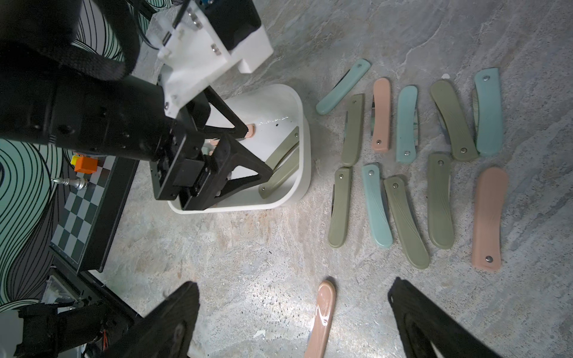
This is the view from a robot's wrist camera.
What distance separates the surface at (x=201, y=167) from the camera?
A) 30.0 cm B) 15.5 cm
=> B
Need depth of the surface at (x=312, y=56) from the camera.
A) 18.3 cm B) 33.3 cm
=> B
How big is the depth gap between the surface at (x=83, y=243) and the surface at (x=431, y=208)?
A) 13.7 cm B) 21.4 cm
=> B
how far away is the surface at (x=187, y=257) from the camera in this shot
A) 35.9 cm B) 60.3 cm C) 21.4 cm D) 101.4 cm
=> A
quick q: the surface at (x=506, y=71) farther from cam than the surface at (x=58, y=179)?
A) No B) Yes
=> A
